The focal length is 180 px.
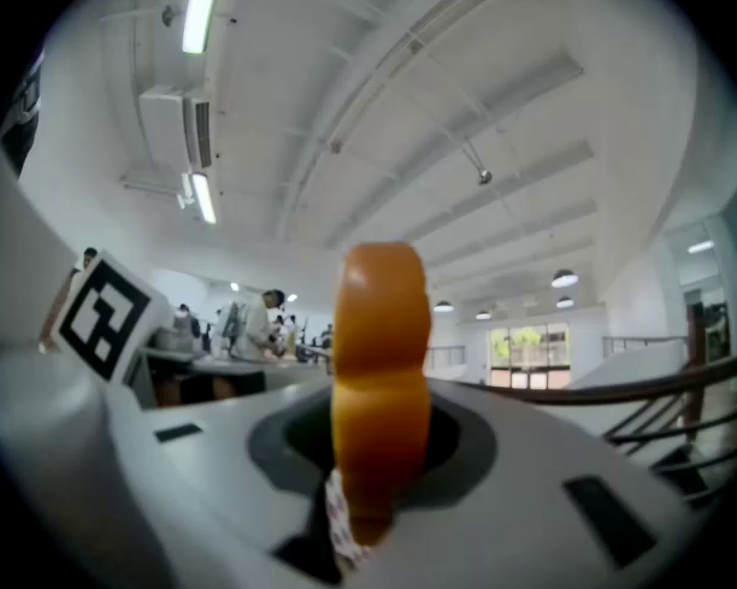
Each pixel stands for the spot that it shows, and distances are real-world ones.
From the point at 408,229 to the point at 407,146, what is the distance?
172.8 centimetres

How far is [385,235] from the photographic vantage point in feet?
11.731

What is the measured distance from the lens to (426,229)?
3.145 meters

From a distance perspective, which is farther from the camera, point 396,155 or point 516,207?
point 516,207

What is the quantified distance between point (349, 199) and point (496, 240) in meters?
2.904

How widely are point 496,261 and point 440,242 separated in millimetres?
1575

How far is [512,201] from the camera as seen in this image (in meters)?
2.131

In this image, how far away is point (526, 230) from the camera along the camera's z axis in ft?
8.302

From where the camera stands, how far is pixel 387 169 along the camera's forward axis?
2027 mm

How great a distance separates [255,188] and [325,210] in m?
1.163

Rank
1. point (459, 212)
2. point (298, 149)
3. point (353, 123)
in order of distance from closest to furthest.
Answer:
point (353, 123), point (298, 149), point (459, 212)

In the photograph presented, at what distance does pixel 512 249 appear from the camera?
312.5 cm

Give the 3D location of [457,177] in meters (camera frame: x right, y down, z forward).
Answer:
(1.184, -1.568, 2.016)

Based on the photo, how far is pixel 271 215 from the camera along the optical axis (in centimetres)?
288.7

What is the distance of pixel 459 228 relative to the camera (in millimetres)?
3023

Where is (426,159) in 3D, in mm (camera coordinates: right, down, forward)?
(693, -1613, 1793)

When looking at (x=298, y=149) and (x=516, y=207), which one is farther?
(x=516, y=207)

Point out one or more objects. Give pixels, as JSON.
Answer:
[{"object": "crust", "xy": [378, 369]}]
